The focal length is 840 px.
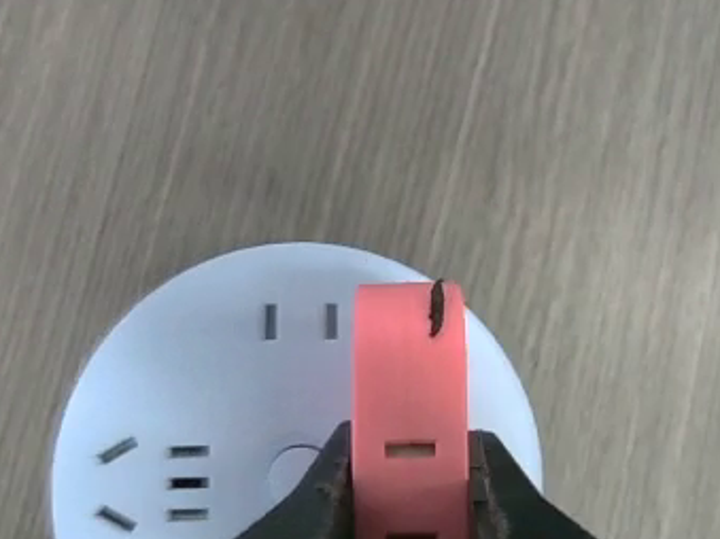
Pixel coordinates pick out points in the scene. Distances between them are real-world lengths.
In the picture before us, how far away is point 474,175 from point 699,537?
10.6 centimetres

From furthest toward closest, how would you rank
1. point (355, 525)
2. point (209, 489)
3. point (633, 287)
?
point (633, 287) → point (209, 489) → point (355, 525)

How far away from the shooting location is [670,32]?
21.8cm

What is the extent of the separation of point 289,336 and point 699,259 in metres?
0.107

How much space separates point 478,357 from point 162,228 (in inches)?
3.46

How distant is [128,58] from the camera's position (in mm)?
220

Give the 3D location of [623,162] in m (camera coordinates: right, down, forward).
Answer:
(0.068, -0.027, 0.212)

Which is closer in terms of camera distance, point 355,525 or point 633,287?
point 355,525

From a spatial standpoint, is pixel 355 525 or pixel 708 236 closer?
pixel 355 525

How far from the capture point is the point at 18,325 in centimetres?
20.8

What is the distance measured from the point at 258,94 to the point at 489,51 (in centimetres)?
6.0

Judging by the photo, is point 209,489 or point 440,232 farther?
point 440,232

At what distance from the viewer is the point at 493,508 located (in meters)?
0.106

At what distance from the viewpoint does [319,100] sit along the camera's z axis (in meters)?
0.217

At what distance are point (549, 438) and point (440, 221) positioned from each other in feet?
0.197

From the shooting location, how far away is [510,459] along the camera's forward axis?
0.126m

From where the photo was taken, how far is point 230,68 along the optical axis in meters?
0.219

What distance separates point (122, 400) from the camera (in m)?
0.173

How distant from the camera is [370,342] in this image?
0.121 metres

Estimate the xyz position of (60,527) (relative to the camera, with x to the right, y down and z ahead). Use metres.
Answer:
(-0.060, 0.052, 0.168)

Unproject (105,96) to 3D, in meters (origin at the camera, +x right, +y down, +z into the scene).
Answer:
(-0.063, -0.043, 0.218)

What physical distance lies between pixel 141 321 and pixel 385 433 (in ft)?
0.257

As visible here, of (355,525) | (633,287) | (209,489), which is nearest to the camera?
(355,525)
